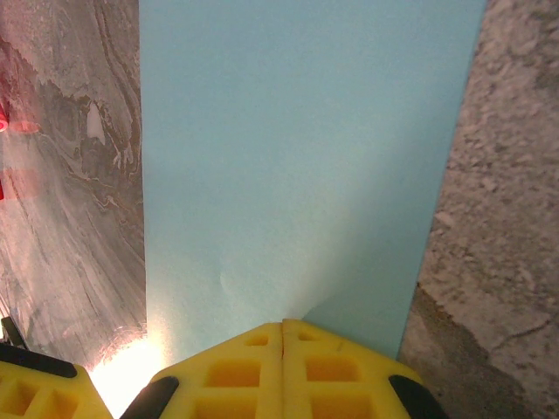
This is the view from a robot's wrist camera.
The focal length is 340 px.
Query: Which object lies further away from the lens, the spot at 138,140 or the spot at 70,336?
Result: the spot at 70,336
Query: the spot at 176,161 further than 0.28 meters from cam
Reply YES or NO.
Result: NO
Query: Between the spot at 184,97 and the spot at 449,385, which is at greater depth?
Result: the spot at 184,97
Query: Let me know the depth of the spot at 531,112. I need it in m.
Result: around 0.051 meters
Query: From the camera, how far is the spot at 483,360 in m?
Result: around 0.062 meters
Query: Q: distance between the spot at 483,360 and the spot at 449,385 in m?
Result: around 0.009 meters
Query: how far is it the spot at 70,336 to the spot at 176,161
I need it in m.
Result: around 0.224 meters
